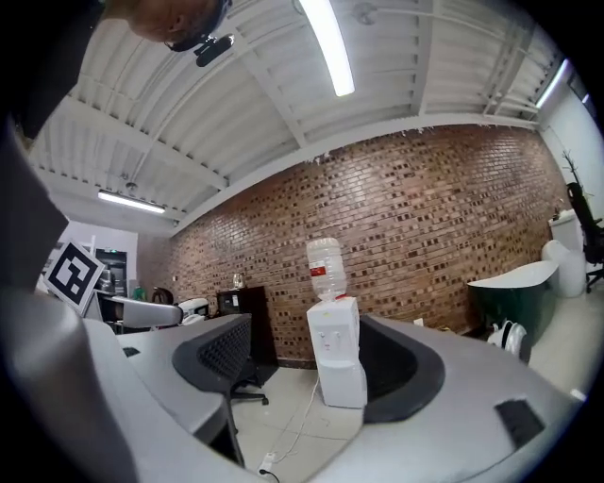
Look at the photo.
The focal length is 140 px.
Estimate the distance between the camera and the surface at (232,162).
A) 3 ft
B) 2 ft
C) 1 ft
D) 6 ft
D) 6 ft
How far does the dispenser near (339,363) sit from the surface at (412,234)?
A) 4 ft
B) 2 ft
A) 4 ft
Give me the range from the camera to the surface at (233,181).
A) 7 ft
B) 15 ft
A) 7 ft
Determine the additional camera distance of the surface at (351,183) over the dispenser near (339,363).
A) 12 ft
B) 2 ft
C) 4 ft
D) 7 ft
B) 2 ft
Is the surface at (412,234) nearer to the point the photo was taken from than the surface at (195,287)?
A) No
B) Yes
B) Yes
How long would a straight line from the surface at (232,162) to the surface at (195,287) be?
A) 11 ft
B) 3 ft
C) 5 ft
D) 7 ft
D) 7 ft
